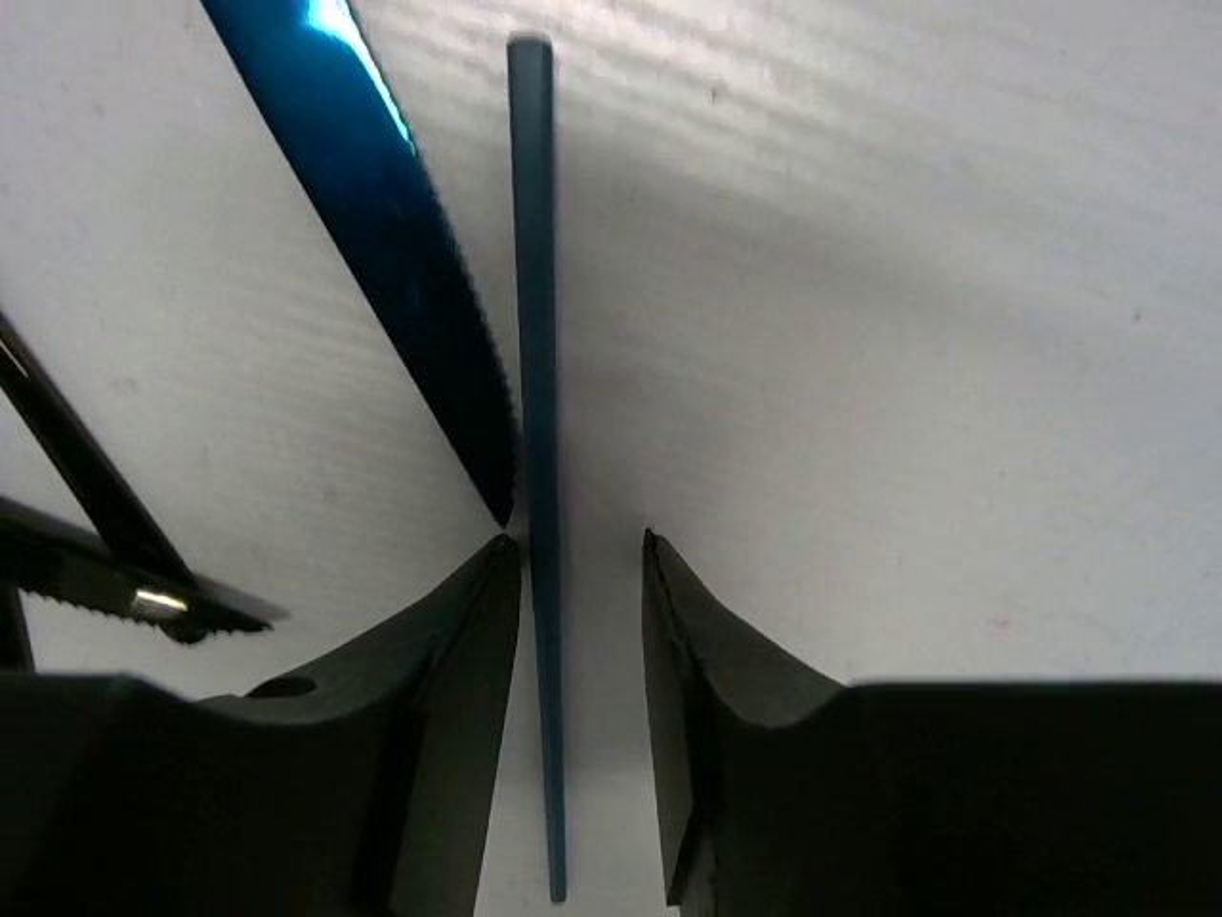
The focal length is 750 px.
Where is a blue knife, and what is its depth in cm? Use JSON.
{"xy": [302, 58], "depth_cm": 11.3}
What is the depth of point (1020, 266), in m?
0.132
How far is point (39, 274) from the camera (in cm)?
12.5
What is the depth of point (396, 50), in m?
0.115
